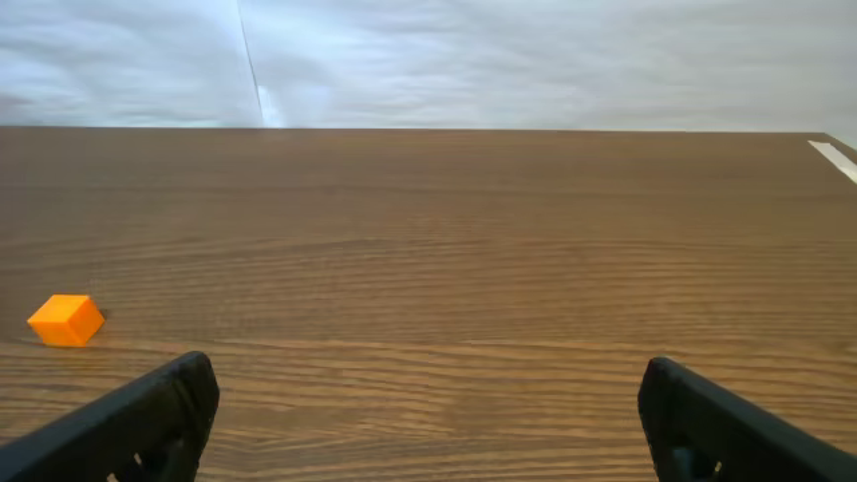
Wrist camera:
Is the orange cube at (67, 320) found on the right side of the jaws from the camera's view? nope
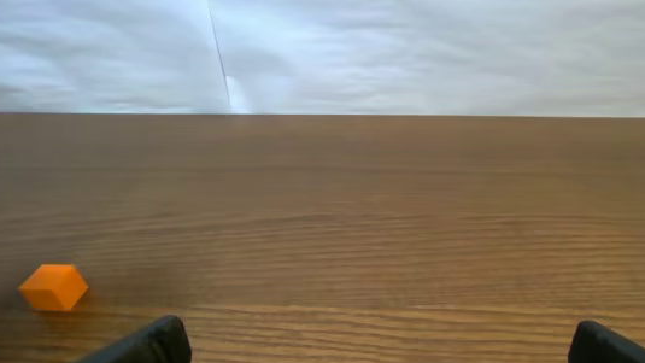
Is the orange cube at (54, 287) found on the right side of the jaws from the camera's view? nope
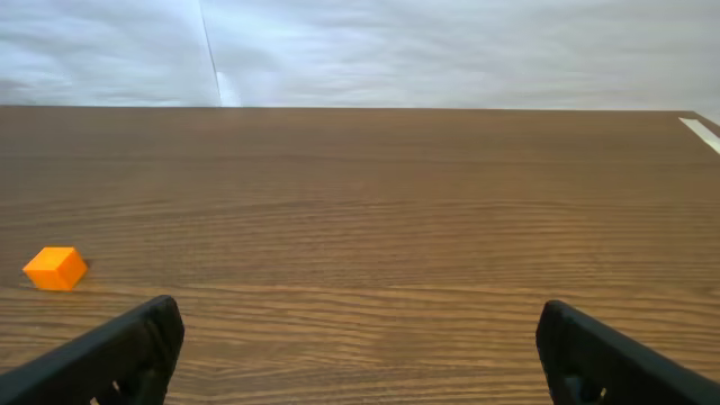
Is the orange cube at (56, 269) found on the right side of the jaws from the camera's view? nope
